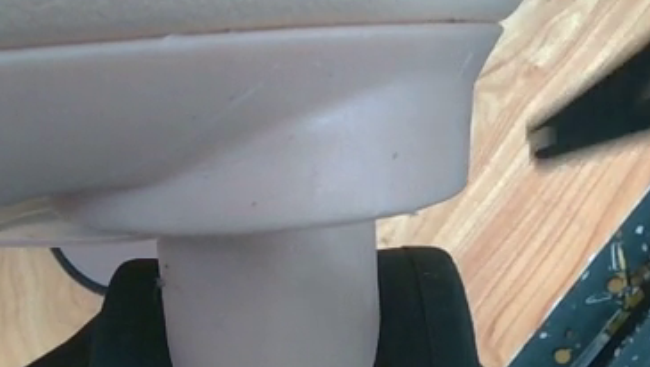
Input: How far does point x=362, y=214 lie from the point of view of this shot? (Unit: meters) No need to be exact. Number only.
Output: 0.08
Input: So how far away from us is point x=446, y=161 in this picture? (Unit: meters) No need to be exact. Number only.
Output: 0.08
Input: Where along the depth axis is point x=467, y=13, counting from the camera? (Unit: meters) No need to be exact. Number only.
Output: 0.08
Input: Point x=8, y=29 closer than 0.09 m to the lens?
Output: yes
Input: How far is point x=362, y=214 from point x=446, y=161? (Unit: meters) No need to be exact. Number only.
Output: 0.01
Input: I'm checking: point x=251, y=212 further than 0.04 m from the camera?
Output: yes
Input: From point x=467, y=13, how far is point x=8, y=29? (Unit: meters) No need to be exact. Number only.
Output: 0.04
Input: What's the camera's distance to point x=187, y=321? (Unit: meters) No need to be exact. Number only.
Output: 0.09
